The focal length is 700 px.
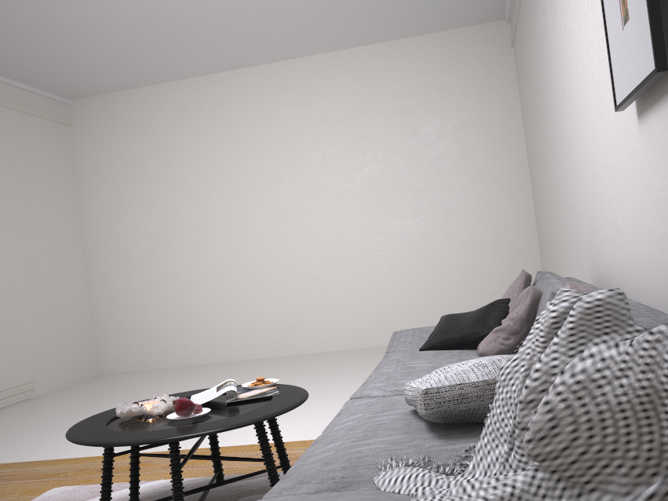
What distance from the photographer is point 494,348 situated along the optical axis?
10.2 ft

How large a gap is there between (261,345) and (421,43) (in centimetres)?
368

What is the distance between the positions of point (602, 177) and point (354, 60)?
4.76 m

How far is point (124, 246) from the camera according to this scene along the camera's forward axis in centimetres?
805

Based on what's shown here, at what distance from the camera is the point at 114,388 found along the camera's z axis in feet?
22.5

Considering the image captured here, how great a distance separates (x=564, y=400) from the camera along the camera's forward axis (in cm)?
119

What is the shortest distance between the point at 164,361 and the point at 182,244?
135 cm

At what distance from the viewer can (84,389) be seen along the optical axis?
7.02m

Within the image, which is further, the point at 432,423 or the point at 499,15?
the point at 499,15

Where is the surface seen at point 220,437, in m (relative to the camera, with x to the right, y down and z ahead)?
(-0.69, 1.13, 4.21)

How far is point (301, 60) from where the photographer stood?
24.9 feet

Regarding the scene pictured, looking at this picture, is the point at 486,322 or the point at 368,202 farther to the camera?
the point at 368,202

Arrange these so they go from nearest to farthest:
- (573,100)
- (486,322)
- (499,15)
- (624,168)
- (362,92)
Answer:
1. (624,168)
2. (486,322)
3. (573,100)
4. (499,15)
5. (362,92)

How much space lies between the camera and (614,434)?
1.12m

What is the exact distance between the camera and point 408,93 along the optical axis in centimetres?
735

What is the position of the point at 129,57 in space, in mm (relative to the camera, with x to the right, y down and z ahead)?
(-2016, -1903, 6910)

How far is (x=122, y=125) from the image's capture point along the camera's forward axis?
317 inches

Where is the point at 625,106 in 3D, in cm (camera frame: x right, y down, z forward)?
(96, -48, 229)

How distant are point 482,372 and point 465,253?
17.9ft

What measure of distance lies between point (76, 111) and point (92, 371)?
3.00 metres

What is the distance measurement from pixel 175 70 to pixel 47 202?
1.98 metres

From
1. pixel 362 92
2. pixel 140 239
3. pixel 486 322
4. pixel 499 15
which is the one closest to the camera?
pixel 486 322
